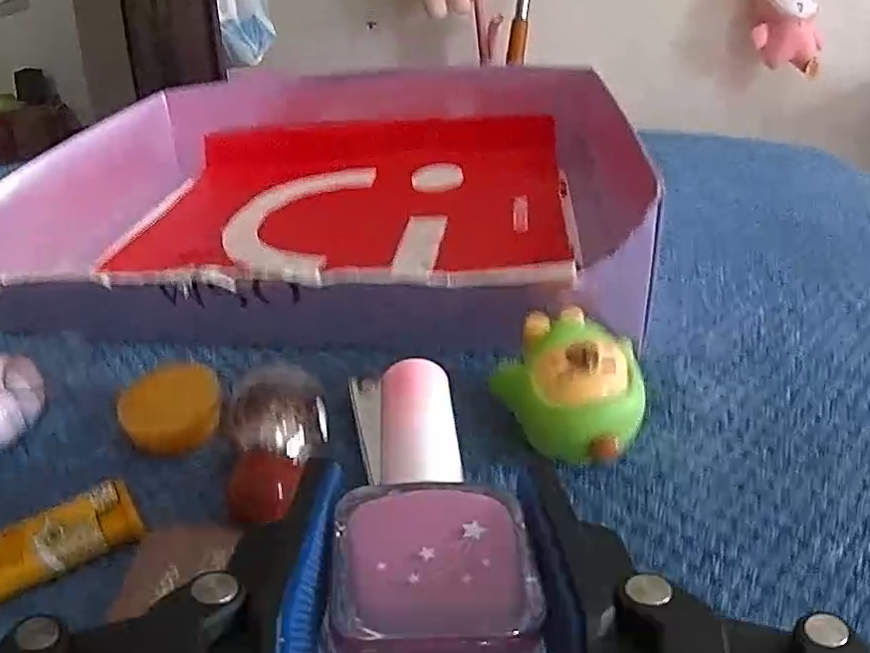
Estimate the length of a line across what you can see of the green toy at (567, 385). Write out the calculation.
Physical size ≈ 4.1 cm
Edges: (522, 355), (637, 432)
Size in pixels = sqrt((637 - 522)^2 + (432 - 355)^2) = 138 px
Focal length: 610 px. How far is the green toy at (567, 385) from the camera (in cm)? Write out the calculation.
Depth = focal length * physical size / size in pixels = 610 * 4.1 / 138 = 18.1 cm
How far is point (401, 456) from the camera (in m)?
0.122
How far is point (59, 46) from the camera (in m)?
3.363
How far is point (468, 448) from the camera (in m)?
0.189
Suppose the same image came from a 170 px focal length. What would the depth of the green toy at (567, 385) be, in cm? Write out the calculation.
Depth = focal length * physical size / size in pixels = 170 * 4.1 / 138 = 5.1 cm
